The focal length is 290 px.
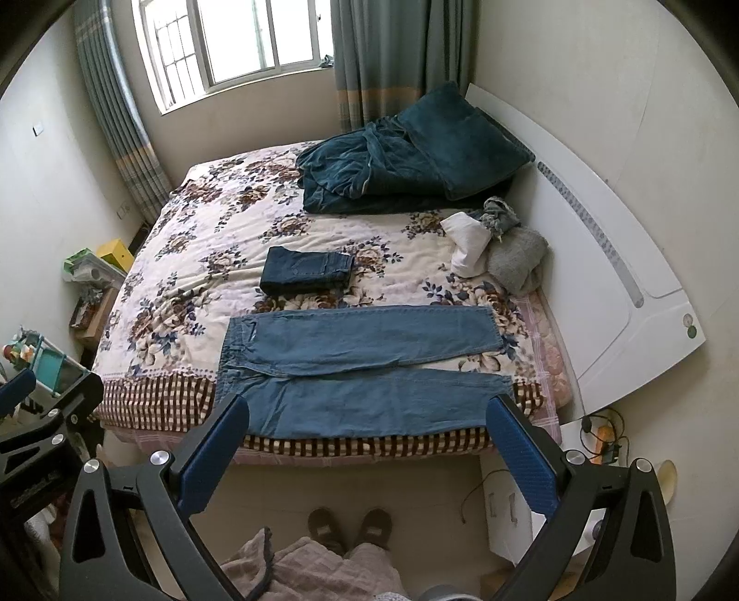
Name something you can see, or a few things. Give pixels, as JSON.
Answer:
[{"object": "white headboard", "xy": [614, 277]}]

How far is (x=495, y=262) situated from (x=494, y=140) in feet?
1.95

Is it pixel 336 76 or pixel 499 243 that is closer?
pixel 499 243

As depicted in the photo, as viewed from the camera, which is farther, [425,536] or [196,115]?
[196,115]

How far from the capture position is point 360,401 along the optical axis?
76.9cm

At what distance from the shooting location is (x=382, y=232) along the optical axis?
1.17m

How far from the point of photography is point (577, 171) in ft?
2.40

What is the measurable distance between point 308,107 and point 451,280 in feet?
5.62

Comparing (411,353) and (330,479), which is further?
(330,479)

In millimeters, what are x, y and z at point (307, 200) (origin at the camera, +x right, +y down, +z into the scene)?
(-284, -538, 1273)

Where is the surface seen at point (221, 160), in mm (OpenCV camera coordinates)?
(-1093, -1144, 1706)

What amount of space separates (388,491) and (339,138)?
177.7 centimetres

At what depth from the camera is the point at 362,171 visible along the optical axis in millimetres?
1154

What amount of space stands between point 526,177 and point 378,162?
689 mm

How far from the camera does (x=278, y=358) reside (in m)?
0.84

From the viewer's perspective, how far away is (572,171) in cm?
75.9

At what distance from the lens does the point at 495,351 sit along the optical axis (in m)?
0.85

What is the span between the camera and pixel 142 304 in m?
1.00
